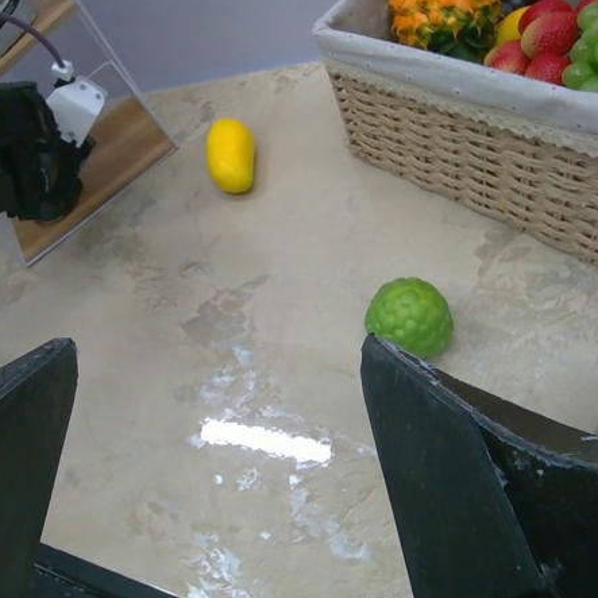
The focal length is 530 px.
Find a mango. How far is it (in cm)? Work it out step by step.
Position in the image: (230, 137)
Endpoints: (207, 155), (254, 155)
Size in pixels = 254 - 207 = 47 px
True size ≈ 6.1 cm
Depth = focal length × true size / size in pixels = 530 × 6.1 / 47 = 68.8 cm
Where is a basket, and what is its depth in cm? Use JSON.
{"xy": [544, 159], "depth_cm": 41.6}
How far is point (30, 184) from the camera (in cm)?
54.3
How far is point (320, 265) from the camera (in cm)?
59.0
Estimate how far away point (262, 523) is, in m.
0.48
